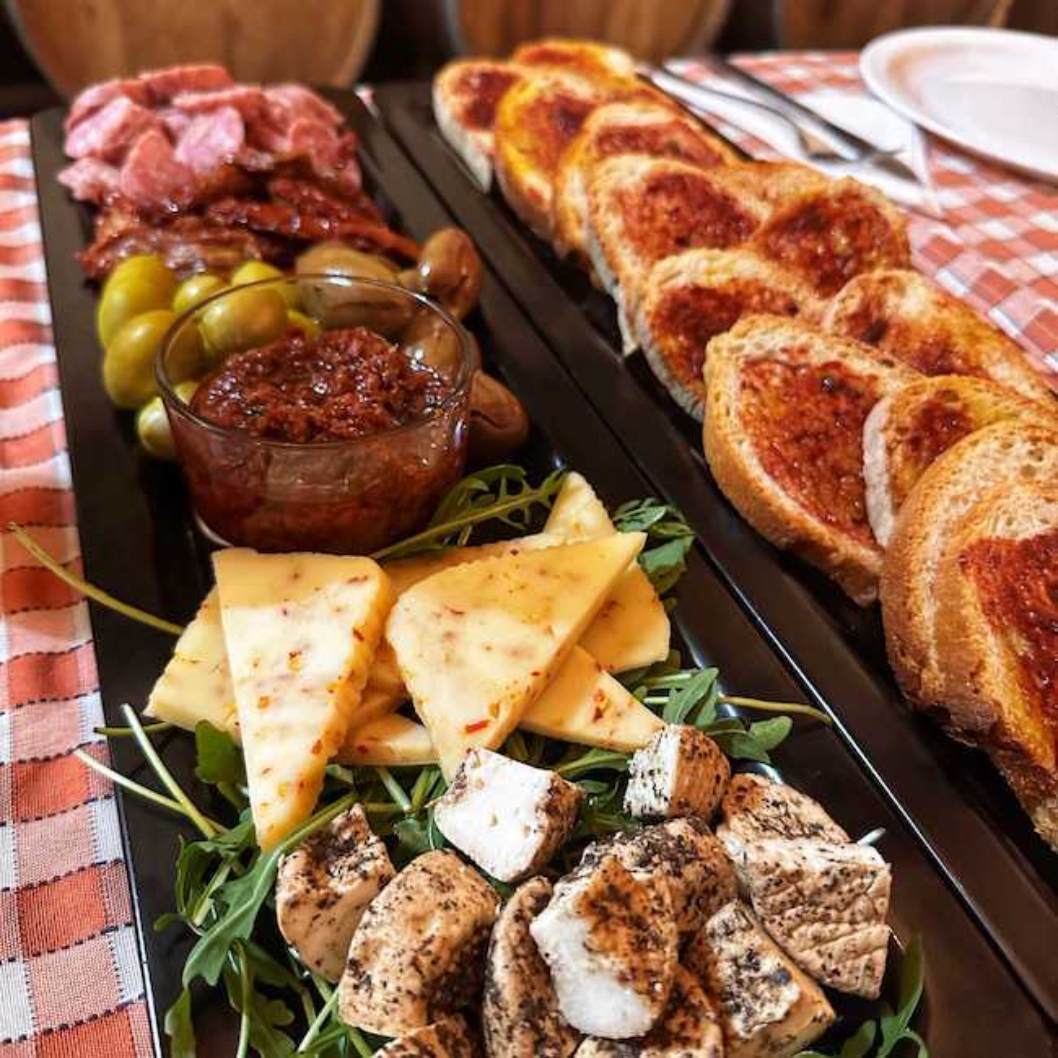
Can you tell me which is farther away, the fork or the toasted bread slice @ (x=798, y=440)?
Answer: fork
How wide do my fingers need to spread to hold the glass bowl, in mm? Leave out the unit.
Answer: 68
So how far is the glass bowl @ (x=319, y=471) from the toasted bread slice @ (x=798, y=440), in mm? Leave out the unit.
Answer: 126
